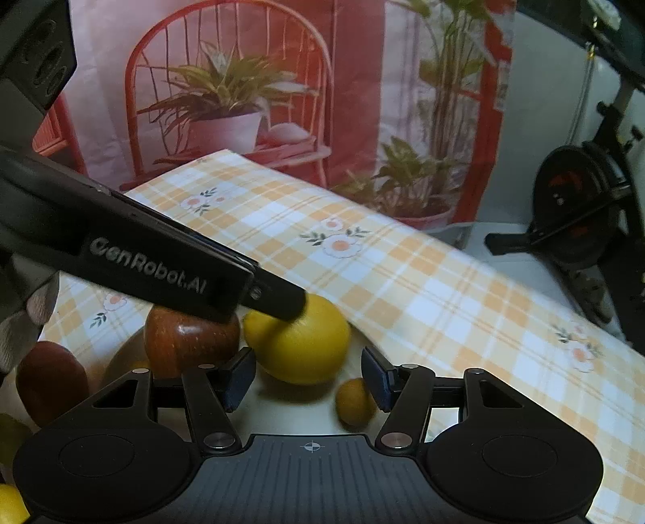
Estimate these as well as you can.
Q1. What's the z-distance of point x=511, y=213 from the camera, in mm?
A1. about 1142 mm

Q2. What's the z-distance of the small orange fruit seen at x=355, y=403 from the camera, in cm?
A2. about 15.8 cm

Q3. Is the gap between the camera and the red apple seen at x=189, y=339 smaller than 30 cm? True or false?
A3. true

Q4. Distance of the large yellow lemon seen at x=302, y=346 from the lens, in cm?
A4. about 14.5 cm

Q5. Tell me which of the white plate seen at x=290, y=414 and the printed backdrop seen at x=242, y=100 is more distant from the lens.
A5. the printed backdrop

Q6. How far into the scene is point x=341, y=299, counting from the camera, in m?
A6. about 0.249 m

